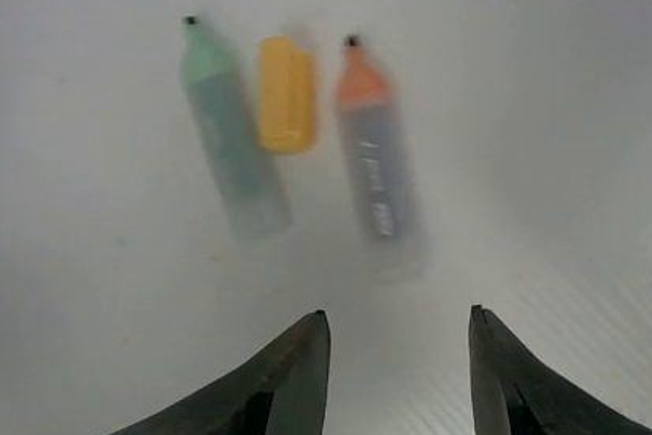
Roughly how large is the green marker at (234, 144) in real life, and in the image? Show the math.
Real size ≈ 10.1 cm
Opposite edges: (191, 15), (264, 234)
Size in the image = √((264 − 191)² + (234 − 15)²) = 231 px
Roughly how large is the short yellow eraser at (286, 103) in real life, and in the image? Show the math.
Real size ≈ 4.6 cm
Opposite edges: (286, 37), (286, 151)
Size in the image = 151 − 37 = 114 px
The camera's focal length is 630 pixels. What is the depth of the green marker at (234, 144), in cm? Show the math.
Depth = focal length × real size ÷ size in the image = 630 × 10.1 ÷ 231 = 27.5 cm
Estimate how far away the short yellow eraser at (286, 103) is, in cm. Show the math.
Depth = focal length × real size ÷ size in the image = 630 × 4.6 ÷ 114 = 25.4 cm
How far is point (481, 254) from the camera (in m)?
0.252
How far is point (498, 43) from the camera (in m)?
0.245
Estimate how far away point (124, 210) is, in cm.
29.2
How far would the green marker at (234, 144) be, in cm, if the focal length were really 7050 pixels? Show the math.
Depth = focal length × real size ÷ size in the image = 7050 × 10.1 ÷ 231 = 308.2 cm
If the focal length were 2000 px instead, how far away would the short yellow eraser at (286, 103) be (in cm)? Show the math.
Depth = focal length × real size ÷ size in the image = 2000 × 4.6 ÷ 114 = 80.7 cm
